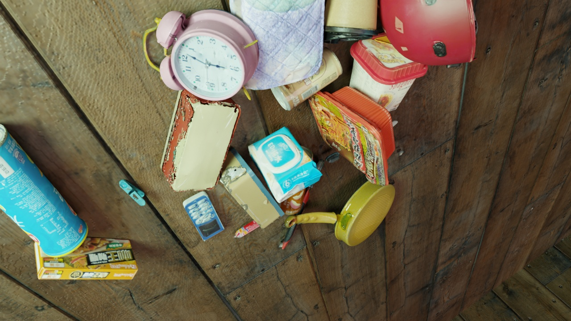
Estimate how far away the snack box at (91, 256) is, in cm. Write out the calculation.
Edge pixels: (35, 258), (134, 258)
Real span ≈ 16.7 cm
Span in pixels = 134 - 35 = 99 px
Focal length ≈ 410 px
Distance = focal length * real span / span in pixels = 410 * 16.7 / 99 = 69.2 cm
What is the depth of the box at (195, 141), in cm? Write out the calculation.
Edge pixels: (210, 100), (187, 190)
Real span ≈ 15.0 cm
Span in pixels = sqrt((210 - 187)^2 + (190 - 100)^2) = 93 px
Distance = focal length * real span / span in pixels = 410 * 15.0 / 93 = 66.1 cm
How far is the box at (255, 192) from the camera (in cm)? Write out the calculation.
Edge pixels: (227, 153), (278, 217)
Real span ≈ 15.6 cm
Span in pixels = sqrt((278 - 227)^2 + (217 - 153)^2) = 82 px
Distance = focal length * real span / span in pixels = 410 * 15.6 / 82 = 78.0 cm
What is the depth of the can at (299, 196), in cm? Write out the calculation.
Edge pixels: (311, 151), (286, 215)
Real span ≈ 14.2 cm
Span in pixels = sqrt((311 - 286)^2 + (215 - 151)^2) = 69 px
Distance = focal length * real span / span in pixels = 410 * 14.2 / 69 = 84.4 cm
